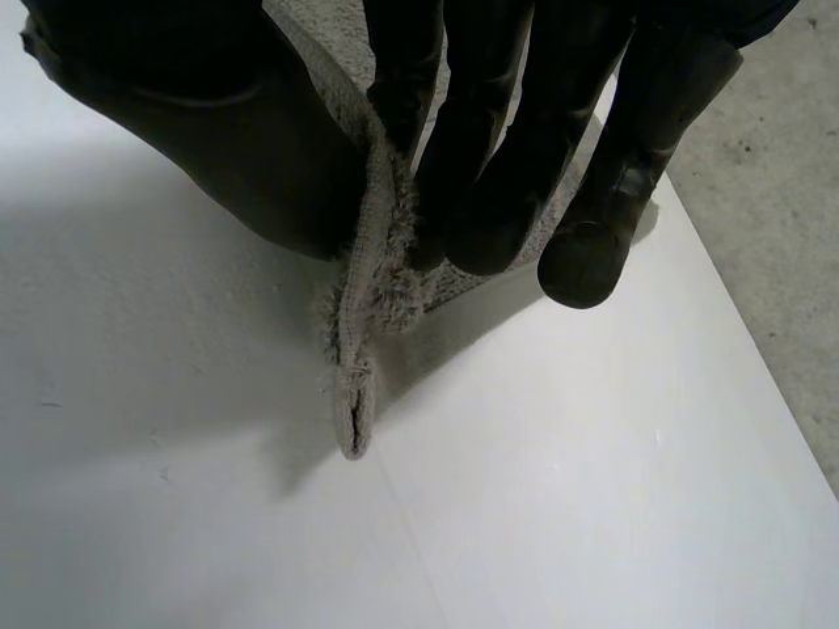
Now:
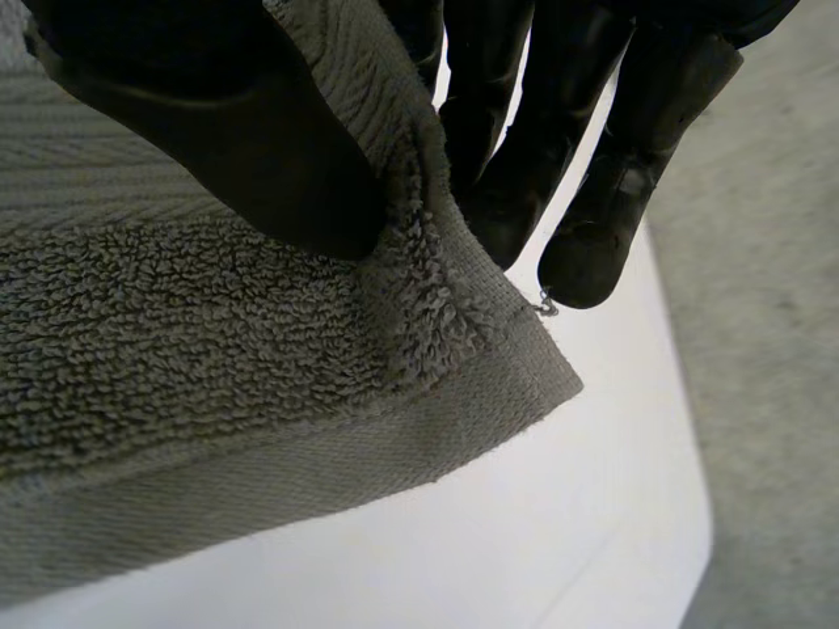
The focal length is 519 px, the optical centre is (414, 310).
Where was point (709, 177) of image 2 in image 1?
[768, 206]
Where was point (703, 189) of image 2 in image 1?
[764, 218]
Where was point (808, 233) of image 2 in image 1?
out of view
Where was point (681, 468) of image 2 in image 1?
[821, 500]
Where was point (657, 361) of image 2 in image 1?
[765, 392]
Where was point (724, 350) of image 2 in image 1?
[828, 369]
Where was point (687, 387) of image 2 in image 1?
[797, 413]
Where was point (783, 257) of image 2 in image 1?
out of view
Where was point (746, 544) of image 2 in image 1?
out of view
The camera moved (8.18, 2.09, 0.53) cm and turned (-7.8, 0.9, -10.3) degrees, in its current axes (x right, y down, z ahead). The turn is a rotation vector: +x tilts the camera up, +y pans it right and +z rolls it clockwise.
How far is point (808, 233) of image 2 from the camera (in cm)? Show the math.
In image 1: out of view, so can't triangulate
Depth ≈ 46.7 cm
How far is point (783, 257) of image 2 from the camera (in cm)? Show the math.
In image 1: out of view, so can't triangulate
Depth ≈ 48.3 cm
